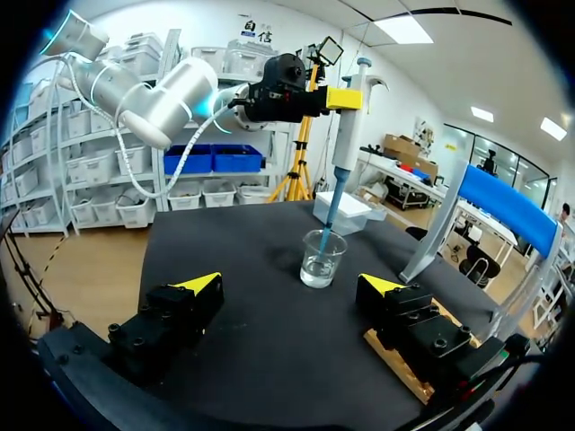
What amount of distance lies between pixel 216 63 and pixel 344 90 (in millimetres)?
1503

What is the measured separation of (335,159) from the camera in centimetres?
22.6

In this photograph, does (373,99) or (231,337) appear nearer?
(231,337)

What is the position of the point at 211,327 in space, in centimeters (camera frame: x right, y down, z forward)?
(-10.7, 15.8, 20.2)

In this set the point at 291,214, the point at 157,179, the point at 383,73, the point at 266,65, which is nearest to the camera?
the point at 266,65

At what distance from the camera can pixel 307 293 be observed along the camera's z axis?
289 mm

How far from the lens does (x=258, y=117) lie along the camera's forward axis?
0.27 m

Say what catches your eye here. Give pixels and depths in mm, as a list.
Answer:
- blue plunger cap (364,62): 161 mm

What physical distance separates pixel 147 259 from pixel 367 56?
3412mm

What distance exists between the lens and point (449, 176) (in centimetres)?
412.6

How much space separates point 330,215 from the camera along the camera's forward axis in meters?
0.26

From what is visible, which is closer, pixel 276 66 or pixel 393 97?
pixel 276 66

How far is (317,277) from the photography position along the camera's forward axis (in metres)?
0.29

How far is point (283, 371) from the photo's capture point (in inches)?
6.45

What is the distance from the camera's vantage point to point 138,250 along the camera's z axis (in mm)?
1159

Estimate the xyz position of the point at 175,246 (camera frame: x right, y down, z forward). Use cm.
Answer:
(-23.4, 7.5, 32.8)

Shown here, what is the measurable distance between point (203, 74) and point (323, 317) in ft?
1.46

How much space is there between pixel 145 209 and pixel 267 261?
1479 mm
